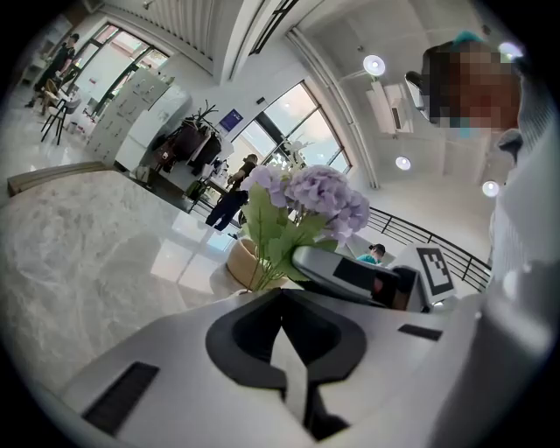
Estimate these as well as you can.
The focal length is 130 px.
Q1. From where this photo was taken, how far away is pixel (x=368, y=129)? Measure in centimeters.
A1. 373.6 centimeters

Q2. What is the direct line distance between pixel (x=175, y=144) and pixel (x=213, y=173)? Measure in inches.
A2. 34.7 inches

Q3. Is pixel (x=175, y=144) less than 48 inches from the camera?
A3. No

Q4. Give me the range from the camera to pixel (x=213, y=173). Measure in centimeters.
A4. 233.1 centimeters

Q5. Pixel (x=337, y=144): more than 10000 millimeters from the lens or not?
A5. No

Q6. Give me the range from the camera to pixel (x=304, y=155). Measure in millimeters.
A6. 3698 millimeters

